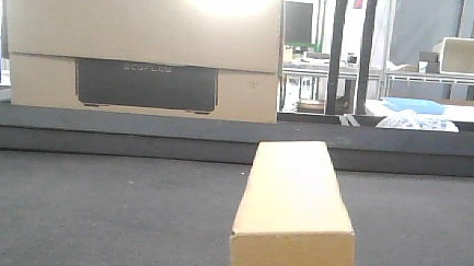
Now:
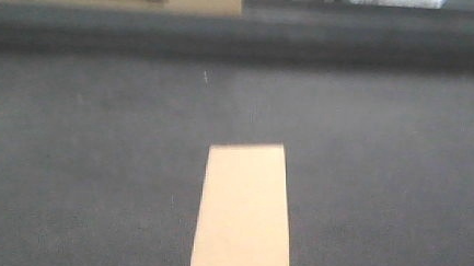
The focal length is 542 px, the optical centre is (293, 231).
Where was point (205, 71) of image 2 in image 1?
[242, 170]
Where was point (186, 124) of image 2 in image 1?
[225, 200]
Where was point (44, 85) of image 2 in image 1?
[100, 174]
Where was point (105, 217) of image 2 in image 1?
[149, 252]
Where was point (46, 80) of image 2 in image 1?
[102, 171]
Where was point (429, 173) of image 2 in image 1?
[455, 236]
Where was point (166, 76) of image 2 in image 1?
[208, 172]
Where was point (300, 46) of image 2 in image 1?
hidden
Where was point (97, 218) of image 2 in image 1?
[142, 252]
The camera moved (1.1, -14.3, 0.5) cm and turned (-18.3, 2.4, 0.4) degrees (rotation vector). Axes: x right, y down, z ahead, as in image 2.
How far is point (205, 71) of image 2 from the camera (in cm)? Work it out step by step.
In image 1: (242, 170)
Lens distortion: small
Without the rotation = (242, 170) rotated by (18.3, -2.4, -0.4) degrees = (212, -19)
Parallax in y = -19 − 71 = -90 px
Pixels from centre = -19 − 231 = -250 px
Depth = (focal length × move down − pixels from centre × move ahead) / parallax = (542 × (-14.3) − (-250) × 0.5) / (-90) = (-7750.6 − (-125)) / (-90) = -7625.6 / (-90) = 84.7 cm
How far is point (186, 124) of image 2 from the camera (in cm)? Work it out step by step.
In image 1: (225, 200)
Lens distortion: small
Without the rotation = (225, 200) rotated by (18.3, -2.4, -0.4) degrees = (195, 16)
Parallax in y = 16 − 124 = -108 px
Pixels from centre = 16 − 231 = -215 px
Depth = (focal length × move down − pixels from centre × move ahead) / parallax = (542 × (-14.3) − (-215) × 0.5) / (-108) = (-7750.6 − (-107.5)) / (-108) = -7643.1 / (-108) = 70.8 cm
